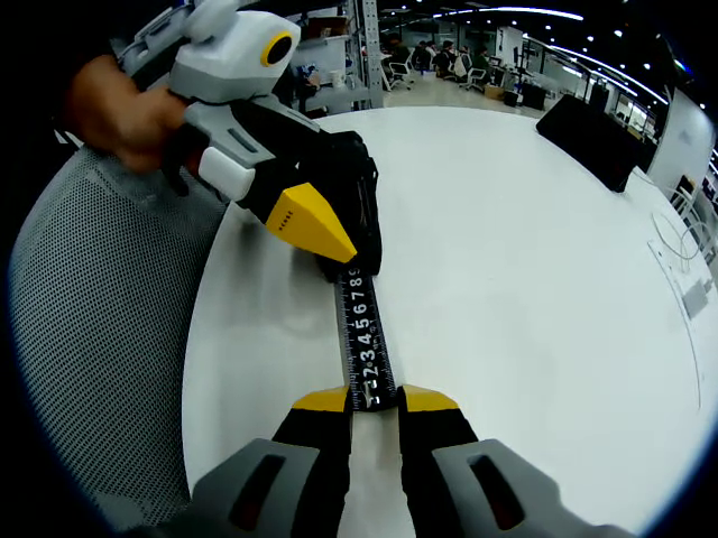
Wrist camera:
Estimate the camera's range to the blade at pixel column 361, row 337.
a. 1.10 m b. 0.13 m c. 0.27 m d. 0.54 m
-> b
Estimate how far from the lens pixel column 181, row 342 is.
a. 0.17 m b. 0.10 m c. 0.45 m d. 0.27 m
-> a
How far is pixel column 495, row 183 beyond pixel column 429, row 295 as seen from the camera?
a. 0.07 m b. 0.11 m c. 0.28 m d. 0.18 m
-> a
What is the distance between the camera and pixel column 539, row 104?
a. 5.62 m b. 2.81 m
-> b
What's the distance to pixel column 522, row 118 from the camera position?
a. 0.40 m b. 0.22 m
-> a
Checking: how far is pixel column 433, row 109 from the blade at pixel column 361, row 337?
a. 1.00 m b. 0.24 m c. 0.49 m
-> c
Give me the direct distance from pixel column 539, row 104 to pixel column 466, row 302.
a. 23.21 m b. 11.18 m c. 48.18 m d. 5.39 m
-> d
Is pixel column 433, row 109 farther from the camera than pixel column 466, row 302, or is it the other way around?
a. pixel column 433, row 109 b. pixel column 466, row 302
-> a
